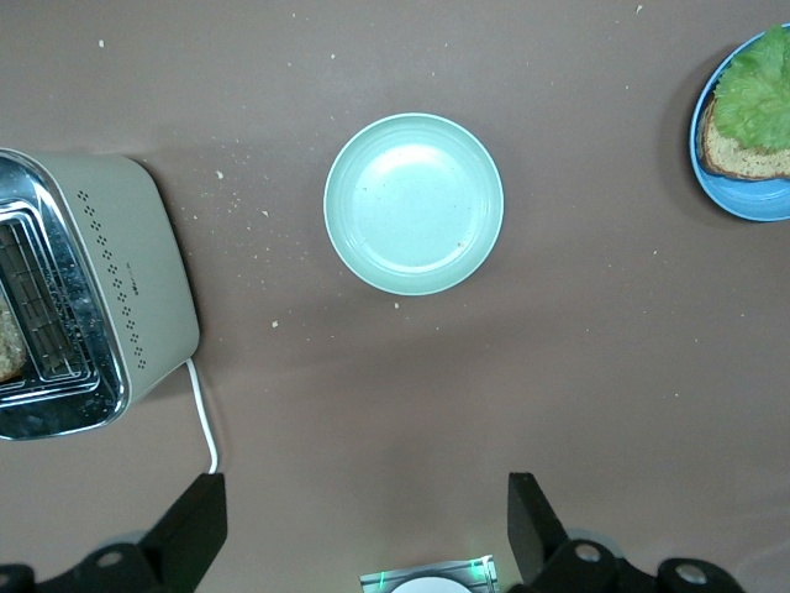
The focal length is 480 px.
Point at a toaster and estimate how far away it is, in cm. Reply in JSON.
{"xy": [100, 320], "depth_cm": 40.4}
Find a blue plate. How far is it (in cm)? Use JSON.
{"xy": [756, 200], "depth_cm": 53.6}
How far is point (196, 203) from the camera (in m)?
0.551
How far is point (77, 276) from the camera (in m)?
0.390
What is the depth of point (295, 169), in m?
0.541
